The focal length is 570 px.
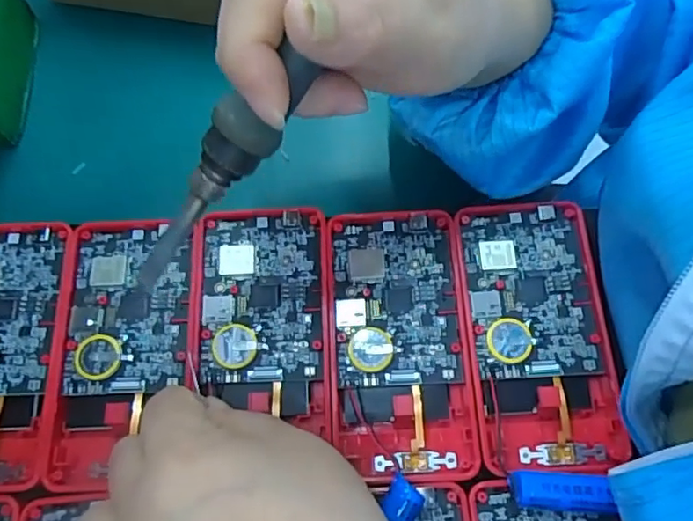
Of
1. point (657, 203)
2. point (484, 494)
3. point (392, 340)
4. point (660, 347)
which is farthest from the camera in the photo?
point (392, 340)

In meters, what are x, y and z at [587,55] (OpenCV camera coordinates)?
(0.094, -0.080, 0.222)

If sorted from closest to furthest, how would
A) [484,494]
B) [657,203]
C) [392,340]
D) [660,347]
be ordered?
[660,347] < [657,203] < [484,494] < [392,340]

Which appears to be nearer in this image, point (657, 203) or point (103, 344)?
point (657, 203)

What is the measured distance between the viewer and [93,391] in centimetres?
25.7

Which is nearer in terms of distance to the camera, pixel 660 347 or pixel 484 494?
pixel 660 347

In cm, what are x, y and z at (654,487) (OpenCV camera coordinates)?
(9.3, 6.8, 17.1)

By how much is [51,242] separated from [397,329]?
0.176 metres

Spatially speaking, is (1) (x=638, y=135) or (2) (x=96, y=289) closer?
(1) (x=638, y=135)

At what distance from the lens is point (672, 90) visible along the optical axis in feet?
0.706

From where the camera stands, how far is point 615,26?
0.219m

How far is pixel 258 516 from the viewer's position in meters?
0.172

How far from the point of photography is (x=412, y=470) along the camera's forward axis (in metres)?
0.246

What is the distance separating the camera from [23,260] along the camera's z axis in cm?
28.0

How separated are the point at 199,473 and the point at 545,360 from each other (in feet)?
0.519

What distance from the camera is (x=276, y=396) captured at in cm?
25.6

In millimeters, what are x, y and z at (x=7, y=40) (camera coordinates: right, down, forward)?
(-190, -123, 318)

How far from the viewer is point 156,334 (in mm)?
266

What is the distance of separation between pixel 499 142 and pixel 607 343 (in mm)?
103

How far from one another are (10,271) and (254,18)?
19.7 cm

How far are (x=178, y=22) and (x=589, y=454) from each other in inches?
12.73

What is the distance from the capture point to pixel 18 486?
24.3 centimetres

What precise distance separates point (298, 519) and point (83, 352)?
0.144m
